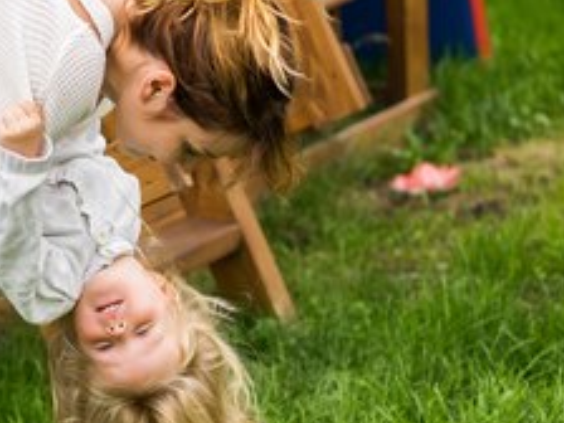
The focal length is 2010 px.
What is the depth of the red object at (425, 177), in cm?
528.9
